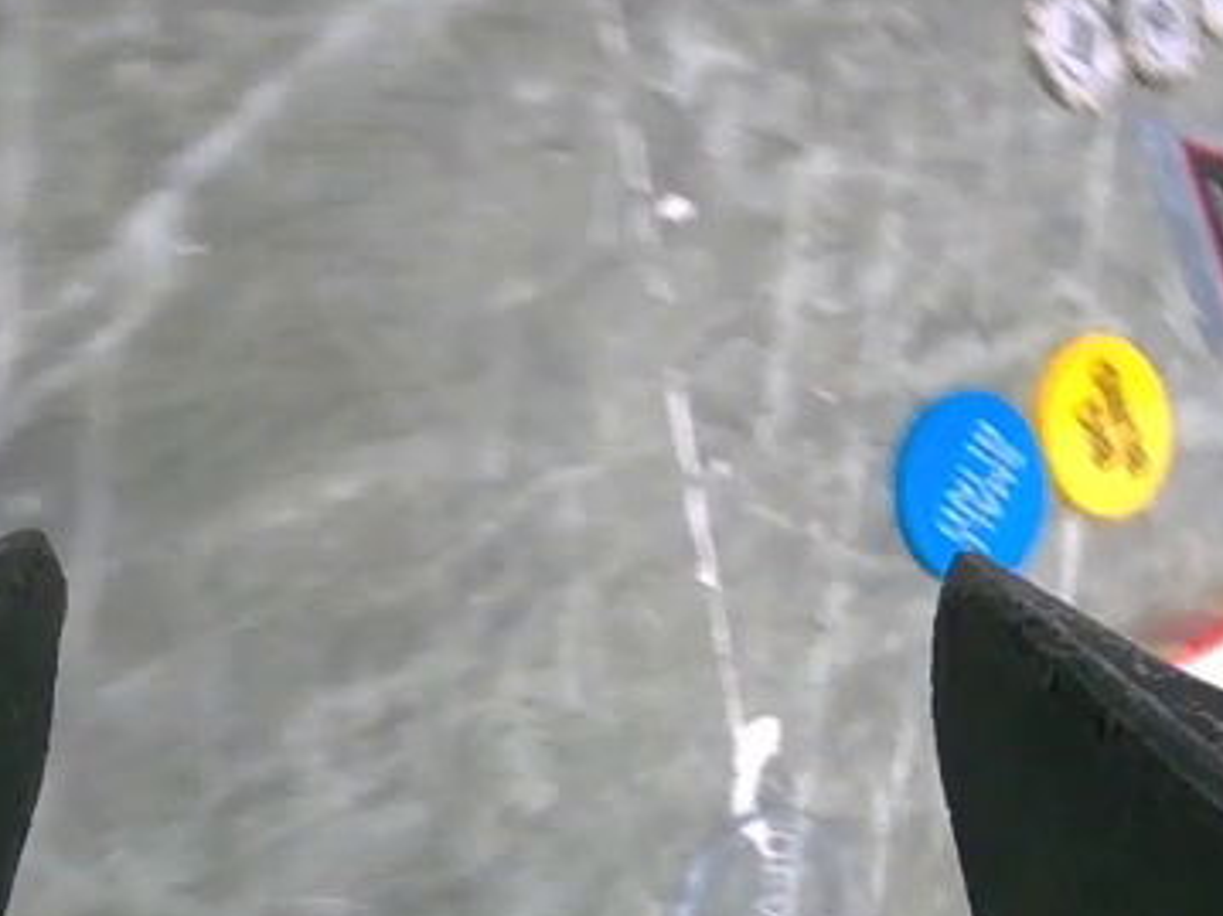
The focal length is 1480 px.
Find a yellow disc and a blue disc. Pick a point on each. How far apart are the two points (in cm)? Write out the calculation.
Yellow disc: at (1105, 400), depth ~ 40.2 cm
Blue disc: at (976, 478), depth ~ 37.5 cm
Difference in the image plane ~ 4.8 cm
Depth difference = 40.2 - 37.5 = 2.7 cm
Distance = sqrt(difference in the image plane**2 + depth difference**2) = sqrt(4.8**2 + 2.7**2) = 5.5 cm
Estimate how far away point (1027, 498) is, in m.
0.384
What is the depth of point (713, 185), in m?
0.347
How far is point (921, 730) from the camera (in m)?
0.368
